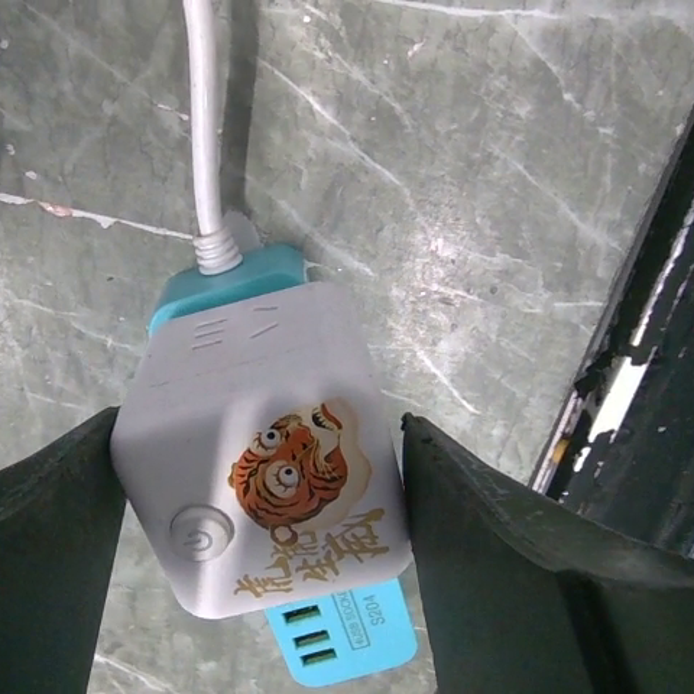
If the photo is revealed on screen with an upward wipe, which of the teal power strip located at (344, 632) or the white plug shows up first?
the teal power strip
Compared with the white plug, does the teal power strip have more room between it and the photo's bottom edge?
no
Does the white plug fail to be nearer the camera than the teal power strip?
no
